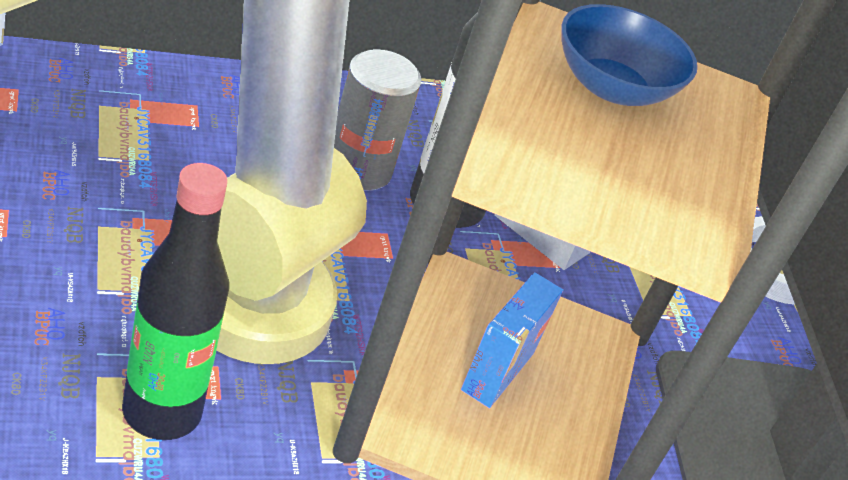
**Of the two, the can at column 376, row 114 and the box at column 511, row 339, which is closest to the camera?**
The box.

**Find the depth of the bottle at column 179, row 313.**
82 centimetres.

**how far away is the bowl at column 626, row 55 from the camera in this shot**
91 centimetres.

**Please report the distance between the lens and pixel column 334, row 256.**
110 centimetres.

**Depth reading at pixel column 474, row 210?**
117 centimetres.

**Pixel column 609, row 459 vs pixel column 179, row 312, which is nearer the lens?**
Pixel column 179, row 312.

**Tell me which of pixel column 470, row 386 and pixel column 198, row 295 sits nearer to the lens.**
Pixel column 198, row 295.

**Is pixel column 400, row 374 nearer than 300 centimetres to the camera or not?**
Yep.

